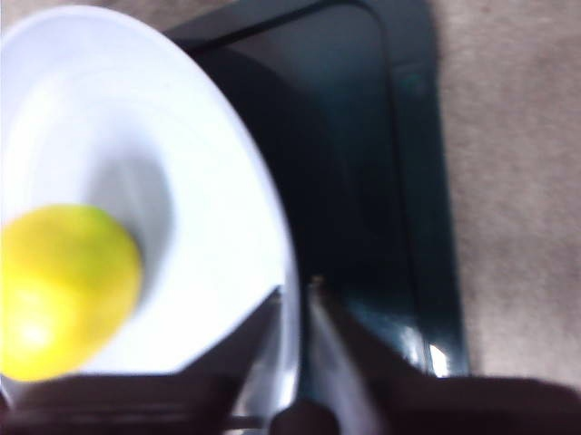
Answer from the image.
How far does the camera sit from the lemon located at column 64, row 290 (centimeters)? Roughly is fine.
The lemon located at column 64, row 290 sits about 15 cm away.

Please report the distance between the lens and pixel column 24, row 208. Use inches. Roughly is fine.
8 in or so.

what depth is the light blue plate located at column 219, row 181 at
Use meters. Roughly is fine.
It's roughly 0.15 m from the lens.

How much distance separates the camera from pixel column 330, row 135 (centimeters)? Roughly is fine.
13 cm, roughly.

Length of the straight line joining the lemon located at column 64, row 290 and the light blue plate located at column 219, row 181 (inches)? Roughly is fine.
They're about 3 in apart.

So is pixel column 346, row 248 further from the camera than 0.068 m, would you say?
yep

